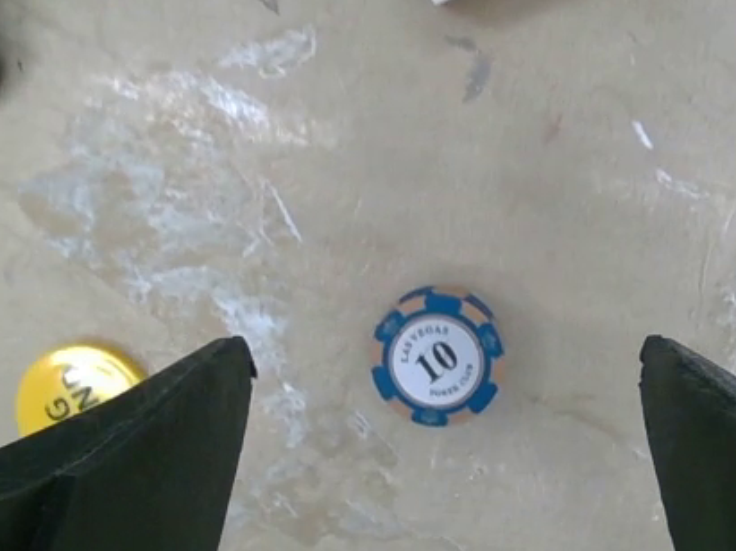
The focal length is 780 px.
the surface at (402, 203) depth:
24.6 cm.
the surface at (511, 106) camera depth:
23.4 cm.
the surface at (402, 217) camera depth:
24.6 cm.
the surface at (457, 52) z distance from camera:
23.6 cm.
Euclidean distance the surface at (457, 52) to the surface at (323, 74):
4.3 cm.
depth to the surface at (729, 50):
21.8 cm.
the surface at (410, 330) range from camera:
23.0 cm.
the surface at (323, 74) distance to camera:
24.6 cm.
